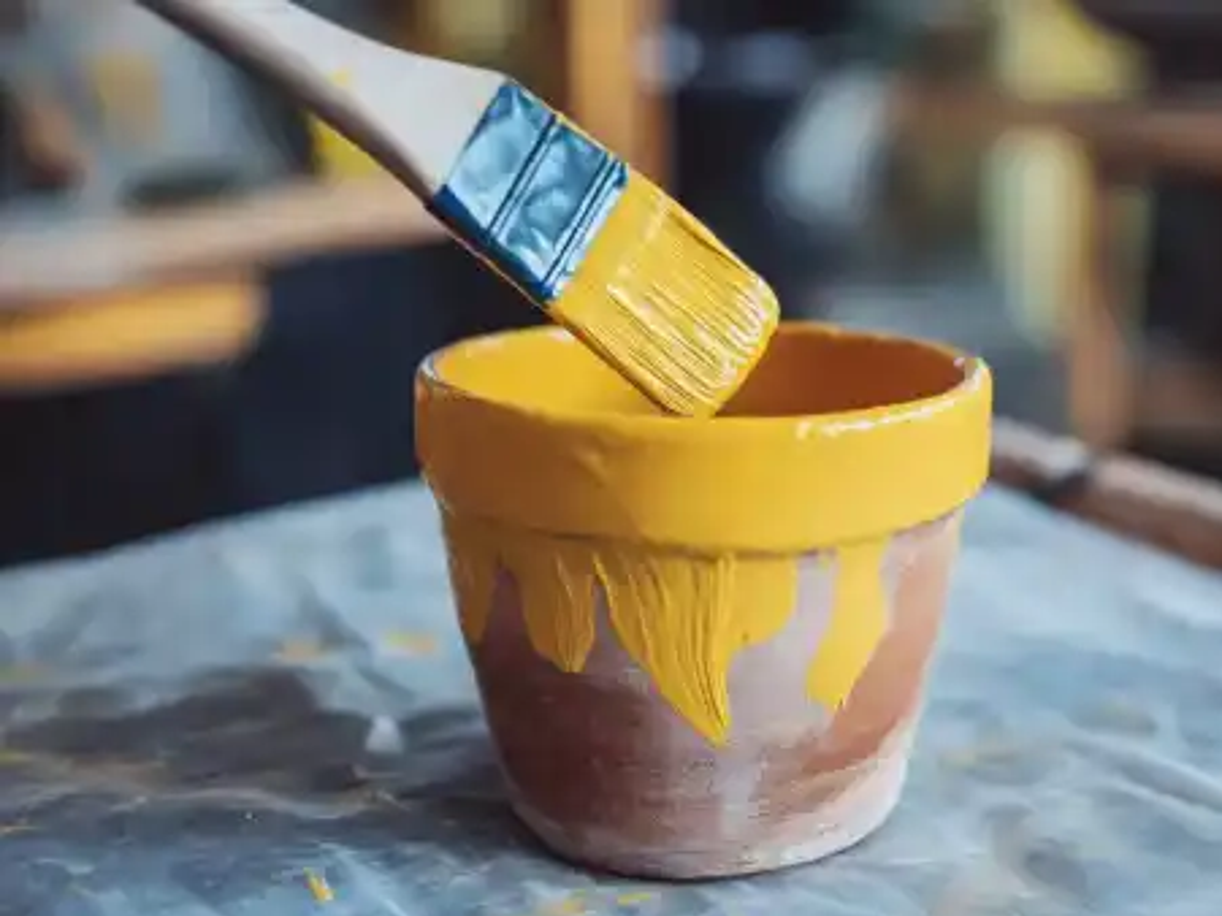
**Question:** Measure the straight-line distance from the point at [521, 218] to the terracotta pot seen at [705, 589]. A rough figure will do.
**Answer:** 9 cm

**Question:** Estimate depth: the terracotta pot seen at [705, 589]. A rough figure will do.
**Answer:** 59 cm

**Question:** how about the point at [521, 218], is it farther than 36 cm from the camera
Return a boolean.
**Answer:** True

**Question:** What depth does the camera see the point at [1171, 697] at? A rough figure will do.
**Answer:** 70 cm

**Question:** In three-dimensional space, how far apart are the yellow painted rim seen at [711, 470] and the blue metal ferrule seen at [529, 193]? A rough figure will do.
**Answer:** 7 cm

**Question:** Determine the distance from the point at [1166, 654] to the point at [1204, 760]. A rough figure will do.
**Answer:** 7 cm

